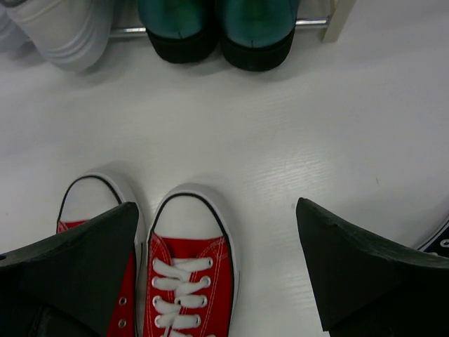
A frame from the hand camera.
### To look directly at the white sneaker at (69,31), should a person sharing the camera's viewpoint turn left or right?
left

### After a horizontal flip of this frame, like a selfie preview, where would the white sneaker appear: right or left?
right

